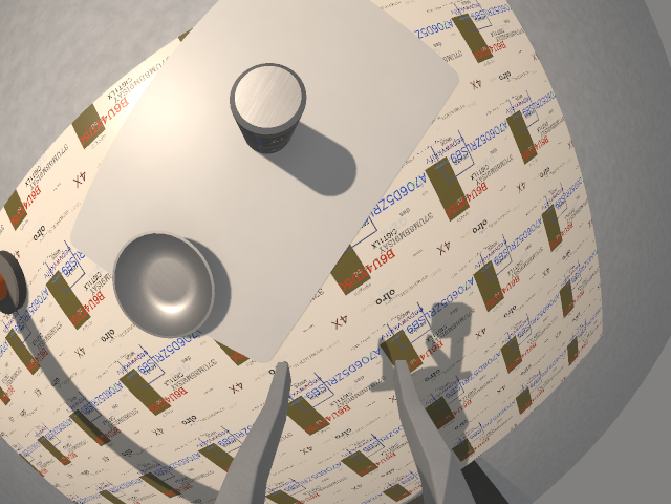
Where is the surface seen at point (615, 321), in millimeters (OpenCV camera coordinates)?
(2333, 580, 1754)

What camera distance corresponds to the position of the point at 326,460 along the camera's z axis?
432 millimetres

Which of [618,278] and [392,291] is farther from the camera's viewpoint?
[618,278]

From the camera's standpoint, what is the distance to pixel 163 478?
1.240 feet

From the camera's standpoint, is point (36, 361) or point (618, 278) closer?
point (36, 361)

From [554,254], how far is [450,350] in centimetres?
25.5

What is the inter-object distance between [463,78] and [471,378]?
46.8 centimetres

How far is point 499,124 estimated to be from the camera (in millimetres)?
372

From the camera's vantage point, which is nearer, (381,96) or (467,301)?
(381,96)

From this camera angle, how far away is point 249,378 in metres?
0.370

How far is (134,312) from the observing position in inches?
11.67

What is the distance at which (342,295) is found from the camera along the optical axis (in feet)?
1.222

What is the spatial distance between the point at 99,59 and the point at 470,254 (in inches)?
52.71

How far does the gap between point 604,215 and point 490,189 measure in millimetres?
1857

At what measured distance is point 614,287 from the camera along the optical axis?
163.7 centimetres

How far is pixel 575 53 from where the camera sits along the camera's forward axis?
1.164 meters

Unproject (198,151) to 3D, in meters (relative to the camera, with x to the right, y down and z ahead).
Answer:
(-0.149, -0.109, 0.299)
